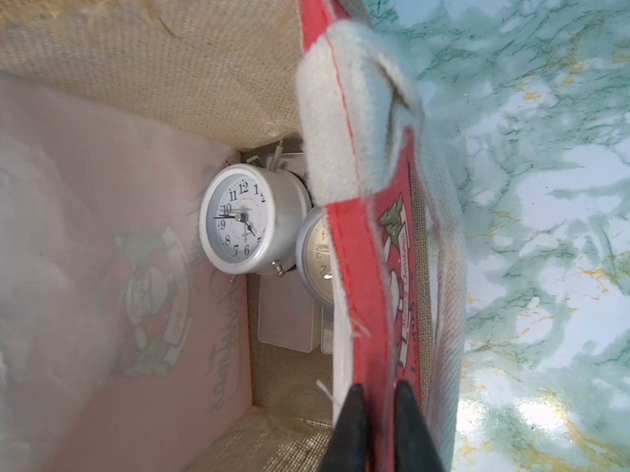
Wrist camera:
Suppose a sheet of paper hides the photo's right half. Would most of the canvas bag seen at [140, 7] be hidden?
No.
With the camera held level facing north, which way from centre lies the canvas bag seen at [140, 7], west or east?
West.
